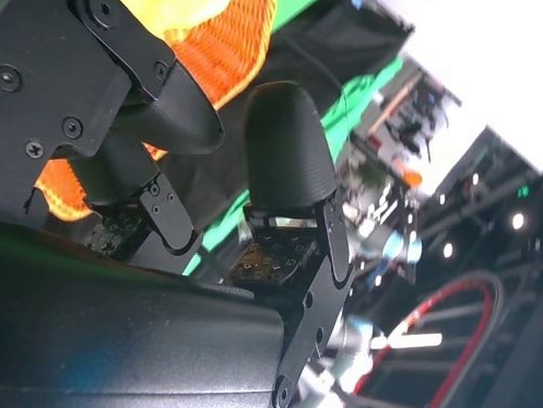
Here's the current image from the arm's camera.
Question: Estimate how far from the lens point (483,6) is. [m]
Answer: 2.28

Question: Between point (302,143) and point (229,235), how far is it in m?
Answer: 1.07

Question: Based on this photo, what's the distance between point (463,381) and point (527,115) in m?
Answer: 2.63

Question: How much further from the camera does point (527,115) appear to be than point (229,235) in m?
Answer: 1.34

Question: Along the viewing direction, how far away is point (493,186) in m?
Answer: 5.74

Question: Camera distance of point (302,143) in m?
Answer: 0.11

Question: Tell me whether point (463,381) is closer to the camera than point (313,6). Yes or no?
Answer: no

